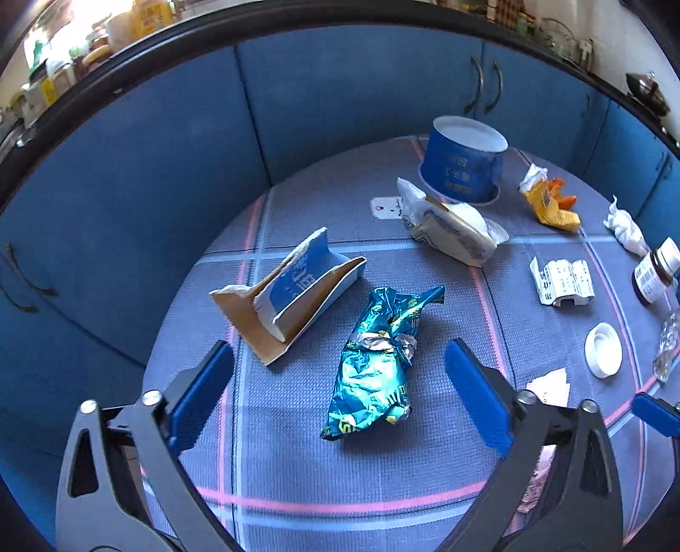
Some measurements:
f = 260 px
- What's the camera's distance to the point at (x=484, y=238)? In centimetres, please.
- 15.4 cm.
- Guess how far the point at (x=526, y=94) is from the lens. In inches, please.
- 14.3 in.
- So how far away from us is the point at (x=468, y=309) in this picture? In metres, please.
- 0.149 m.
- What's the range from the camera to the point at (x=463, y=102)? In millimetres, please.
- 325 mm.
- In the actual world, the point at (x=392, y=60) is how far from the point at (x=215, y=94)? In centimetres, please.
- 20.5 cm.
